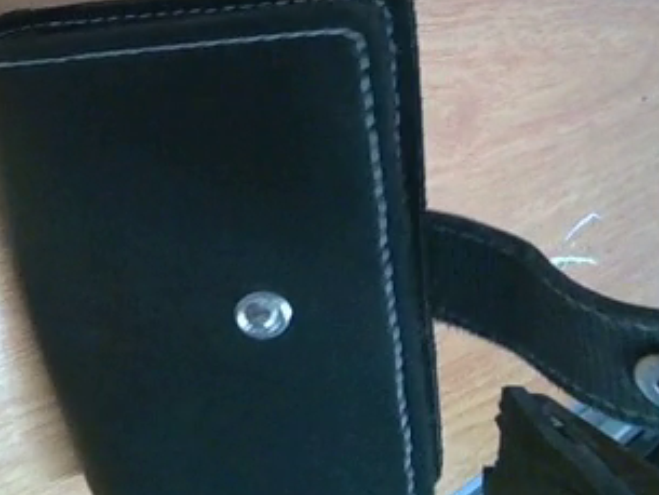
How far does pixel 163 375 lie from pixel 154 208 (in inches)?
1.36

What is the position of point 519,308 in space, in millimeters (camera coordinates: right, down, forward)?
(28, 9, 136)

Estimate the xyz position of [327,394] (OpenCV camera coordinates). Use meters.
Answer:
(-0.001, 0.025, 0.153)

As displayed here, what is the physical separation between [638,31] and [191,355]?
0.280 meters

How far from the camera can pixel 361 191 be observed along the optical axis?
0.133 meters

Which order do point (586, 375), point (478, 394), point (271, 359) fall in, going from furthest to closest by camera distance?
1. point (478, 394)
2. point (271, 359)
3. point (586, 375)

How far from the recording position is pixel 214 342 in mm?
151

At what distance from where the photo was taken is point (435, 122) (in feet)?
0.862

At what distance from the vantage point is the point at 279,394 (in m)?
0.154

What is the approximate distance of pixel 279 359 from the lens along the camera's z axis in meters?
0.150

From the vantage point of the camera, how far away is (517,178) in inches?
12.33

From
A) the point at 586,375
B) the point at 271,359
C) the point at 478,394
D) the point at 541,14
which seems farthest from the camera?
the point at 478,394

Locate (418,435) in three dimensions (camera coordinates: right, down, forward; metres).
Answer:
(0.015, 0.032, 0.156)

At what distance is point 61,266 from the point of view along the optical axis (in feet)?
0.485

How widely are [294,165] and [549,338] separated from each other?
0.044 meters

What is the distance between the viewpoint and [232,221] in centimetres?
13.8

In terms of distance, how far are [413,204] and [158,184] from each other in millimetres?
41

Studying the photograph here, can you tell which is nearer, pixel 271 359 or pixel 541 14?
pixel 271 359

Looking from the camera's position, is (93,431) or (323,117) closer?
(323,117)

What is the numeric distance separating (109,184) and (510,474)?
2.93 inches

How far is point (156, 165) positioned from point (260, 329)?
34mm

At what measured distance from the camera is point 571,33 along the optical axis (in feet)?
1.042

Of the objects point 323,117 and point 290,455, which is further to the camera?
point 290,455
